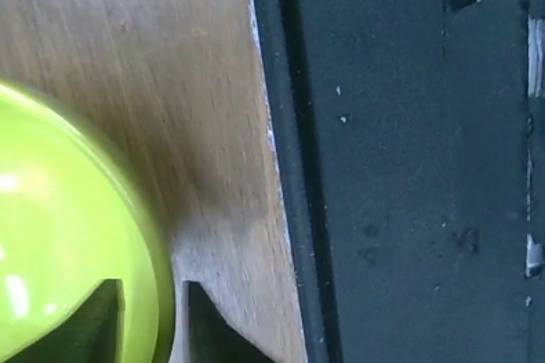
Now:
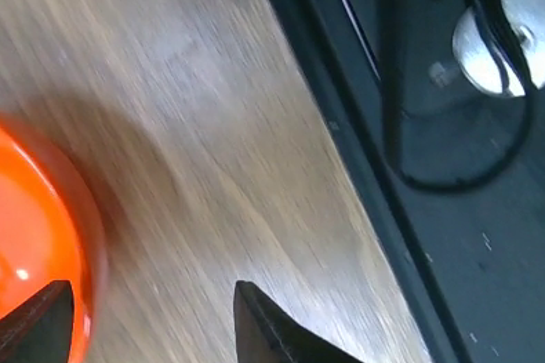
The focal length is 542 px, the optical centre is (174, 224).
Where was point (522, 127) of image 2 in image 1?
out of view
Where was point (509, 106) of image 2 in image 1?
moved
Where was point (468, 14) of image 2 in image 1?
moved
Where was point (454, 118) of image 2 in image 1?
moved
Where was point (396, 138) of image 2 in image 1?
moved
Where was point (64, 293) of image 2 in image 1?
on the gripper
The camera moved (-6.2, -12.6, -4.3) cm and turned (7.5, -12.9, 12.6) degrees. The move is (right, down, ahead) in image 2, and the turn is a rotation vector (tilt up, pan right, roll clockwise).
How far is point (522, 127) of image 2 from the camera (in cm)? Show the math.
In image 1: out of view, so can't triangulate
Depth ≈ 16.4 cm
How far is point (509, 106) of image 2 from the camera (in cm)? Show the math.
In image 1: it moved, so can't triangulate
Depth ≈ 16.3 cm
